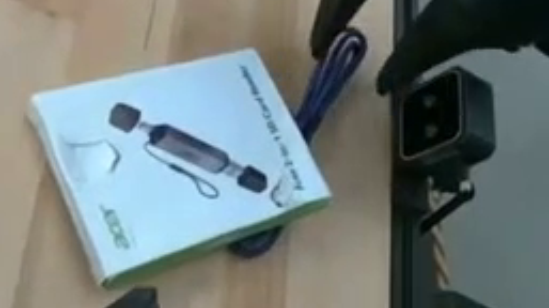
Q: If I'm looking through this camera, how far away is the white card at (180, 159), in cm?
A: around 30.6 centimetres
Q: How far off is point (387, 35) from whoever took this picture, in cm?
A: around 44.2 centimetres
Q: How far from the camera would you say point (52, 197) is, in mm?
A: around 291 millimetres
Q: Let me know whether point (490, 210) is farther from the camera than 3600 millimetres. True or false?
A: false
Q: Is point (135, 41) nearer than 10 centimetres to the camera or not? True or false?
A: false
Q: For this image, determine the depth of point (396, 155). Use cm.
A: around 40.4 centimetres
